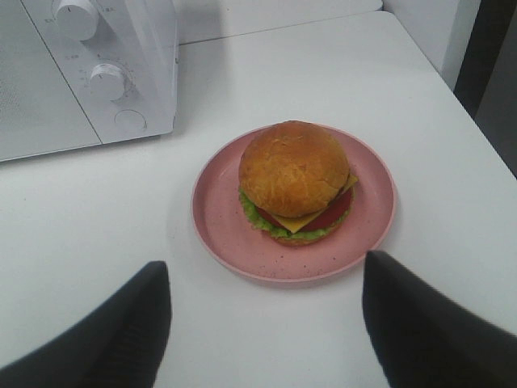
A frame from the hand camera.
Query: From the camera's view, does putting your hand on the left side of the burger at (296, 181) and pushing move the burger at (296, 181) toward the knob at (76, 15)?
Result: no
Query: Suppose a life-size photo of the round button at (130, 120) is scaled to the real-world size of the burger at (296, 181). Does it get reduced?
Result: no
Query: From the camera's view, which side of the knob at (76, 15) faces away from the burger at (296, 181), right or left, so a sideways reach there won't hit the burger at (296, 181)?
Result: left
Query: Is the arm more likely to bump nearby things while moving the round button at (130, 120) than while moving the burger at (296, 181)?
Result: no
